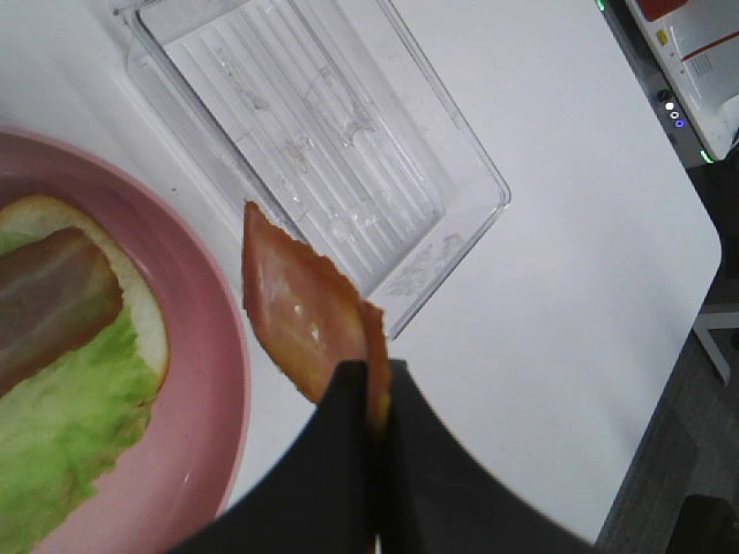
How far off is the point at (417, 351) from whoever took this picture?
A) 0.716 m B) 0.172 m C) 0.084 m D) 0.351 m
D)
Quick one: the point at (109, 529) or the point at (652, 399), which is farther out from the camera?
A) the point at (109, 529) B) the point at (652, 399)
B)
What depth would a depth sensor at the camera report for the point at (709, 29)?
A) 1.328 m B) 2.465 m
A)
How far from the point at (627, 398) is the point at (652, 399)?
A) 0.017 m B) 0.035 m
B)
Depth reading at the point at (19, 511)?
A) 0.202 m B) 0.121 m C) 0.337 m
A)
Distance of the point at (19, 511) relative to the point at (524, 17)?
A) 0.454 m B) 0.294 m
A)
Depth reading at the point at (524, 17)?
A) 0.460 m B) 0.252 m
A)
